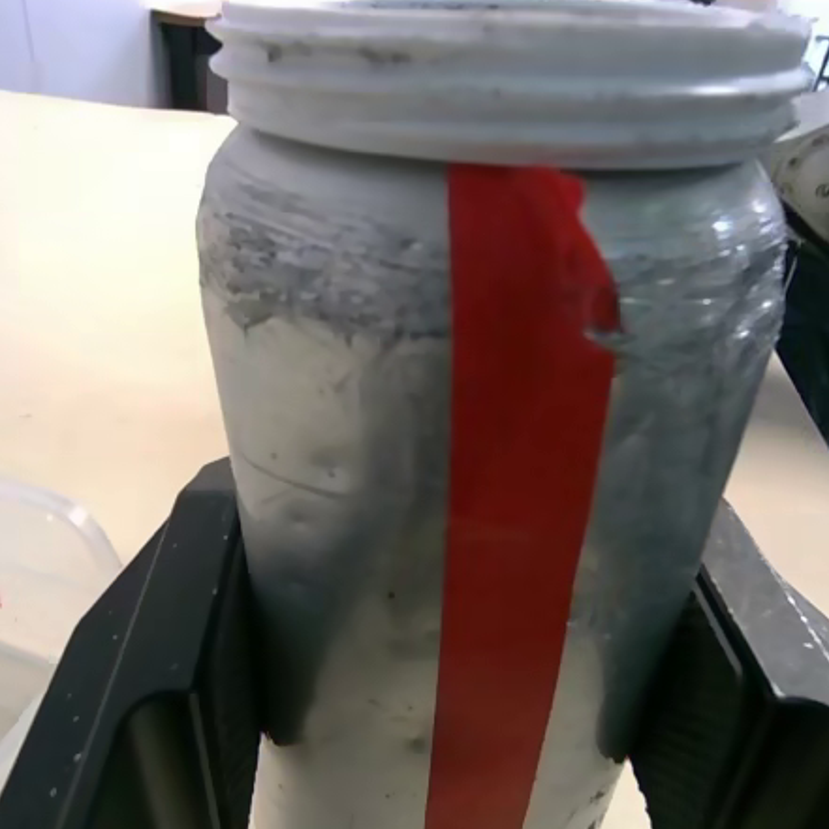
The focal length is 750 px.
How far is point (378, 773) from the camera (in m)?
0.069
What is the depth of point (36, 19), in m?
0.888
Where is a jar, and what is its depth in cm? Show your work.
Position in the image: (324, 493)
Edge pixels: (223, 419), (733, 454)
Size in the image = sqrt((733 - 223)**2 + (454 - 419)**2) = 511 px
True size ~ 4.1 cm
Distance = focal length * true size / size in the image = 750 * 4.1 / 511 = 6.0 cm
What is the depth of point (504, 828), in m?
0.073
